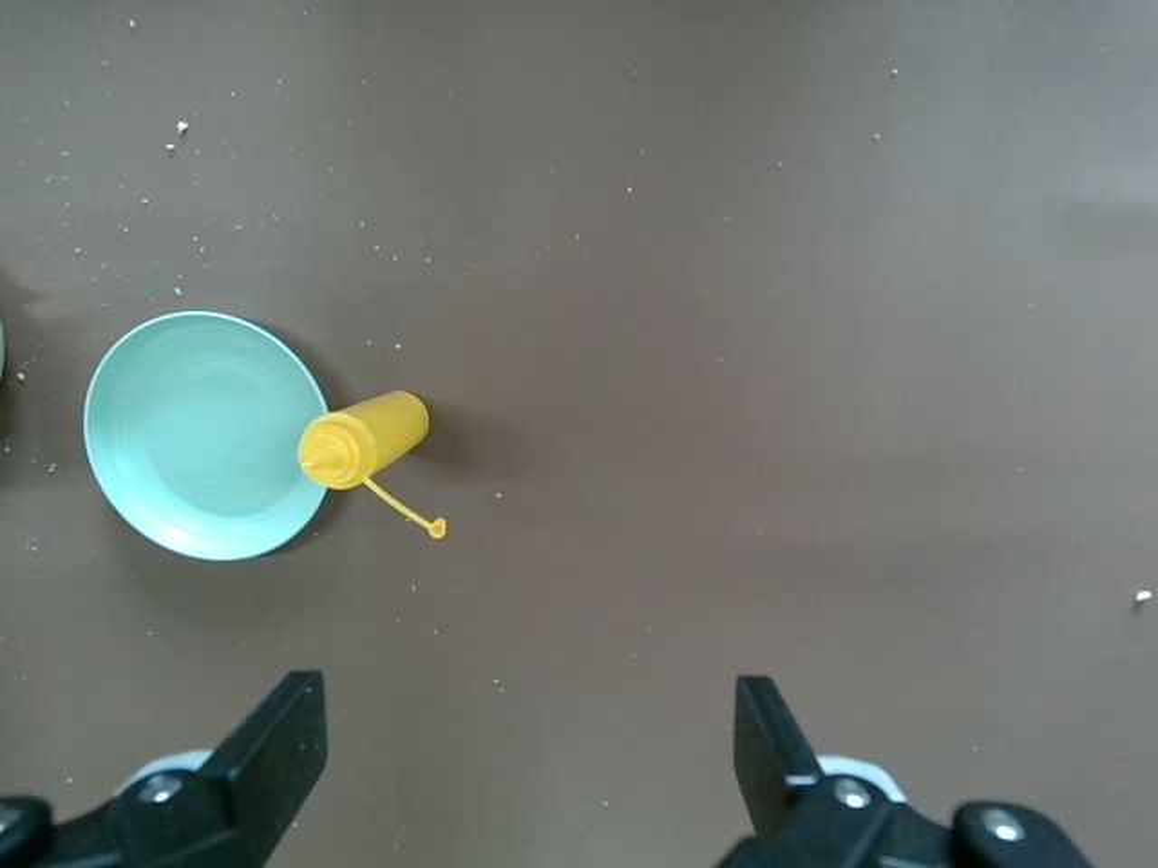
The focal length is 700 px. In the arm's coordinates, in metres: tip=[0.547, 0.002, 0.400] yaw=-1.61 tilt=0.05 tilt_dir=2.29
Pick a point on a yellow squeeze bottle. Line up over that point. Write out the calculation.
Yellow squeeze bottle: pixel (348, 443)
Going straight down, the gripper lands at: (583, 436)
Error right in the picture: about -0.134 m
Error up in the picture: about 0.020 m
Picture right, in the arm's axes = (cos(yaw), sin(yaw)) = (cos(-1.61), sin(-1.61)) = (-0.039, -0.999)
Picture up, in the arm's axes = (-sin(yaw), cos(yaw)) = (0.999, -0.039)
Move = error right * picture right + error up * picture up = -0.134 * (-0.039, -0.999) + 0.020 * (0.999, -0.039) = (0.025, 0.133) m
Goal = tip + move = (0.547, 0.002) + (0.025, 0.133) = (0.572, 0.135) m
Length of the move = sqrt(0.025^2 + 0.133^2) = 0.135 m
Lined up already (within 0.02 m)? 0.135 >= 0.02, so no
